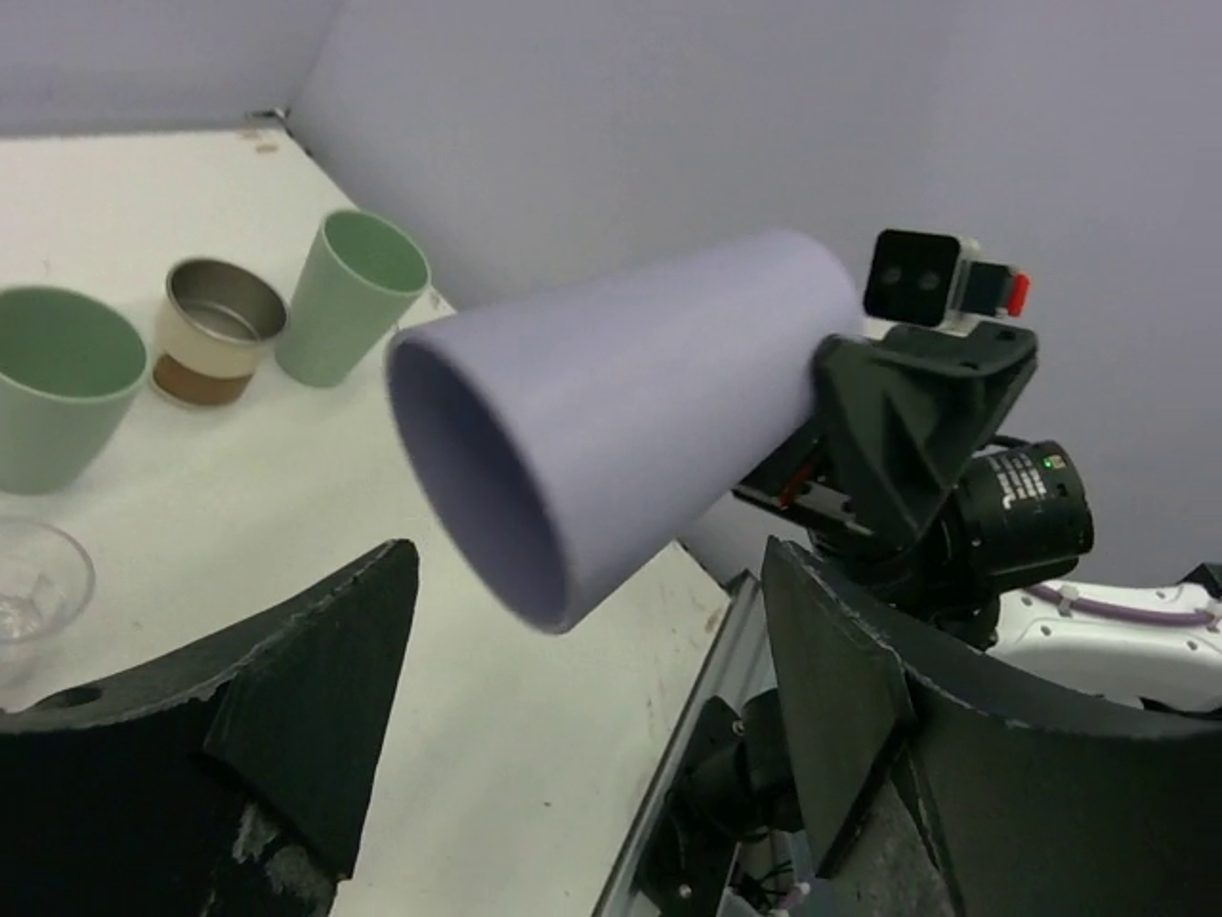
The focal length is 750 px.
(1) Assuming grippers parked at each side edge of the image and the closer one picks things up, will the left gripper pick up the green cup seen at (73, 358)?
Solution: yes
(2) If only the left half of the picture were kept, would the steel-lined cup seen at (222, 316) be cropped out?
Solution: no
(3) After a horizontal flip of this frame, like a selfie preview, where would the steel-lined cup seen at (222, 316) appear: right or left?
Solution: right
